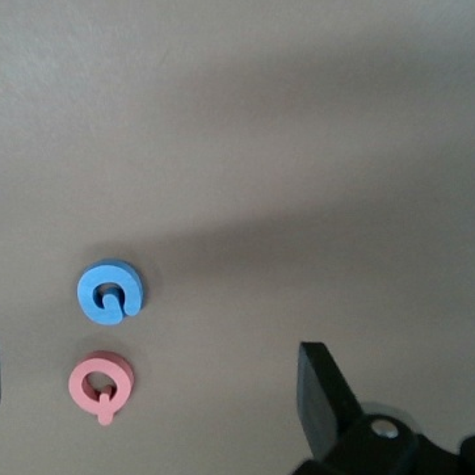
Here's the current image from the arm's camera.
The estimated depth of the pink letter seen at column 103, row 385 from the camera is 269 mm.
In the plane at right angles to the fingers, the tool must move to align with the pink letter seen at column 103, row 385 by 31 mm to the left and 59 mm down.
